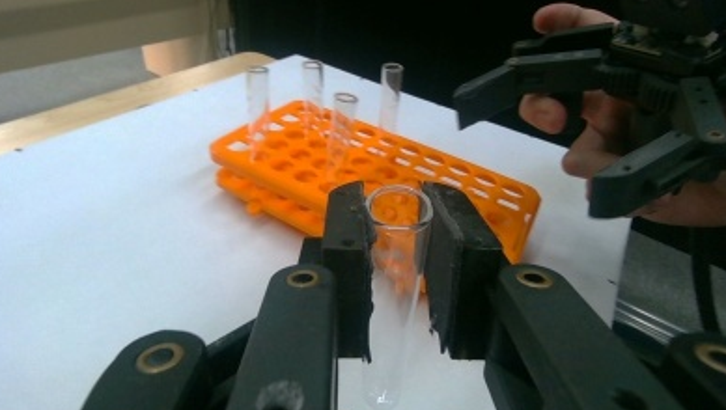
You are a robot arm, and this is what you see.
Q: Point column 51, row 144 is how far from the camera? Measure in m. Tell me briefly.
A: Along the camera's viewing axis, point column 51, row 144 is 0.378m out.
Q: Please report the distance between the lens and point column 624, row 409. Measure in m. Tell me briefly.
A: Point column 624, row 409 has a depth from the camera of 0.049m.
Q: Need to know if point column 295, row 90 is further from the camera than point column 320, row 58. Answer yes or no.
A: No.
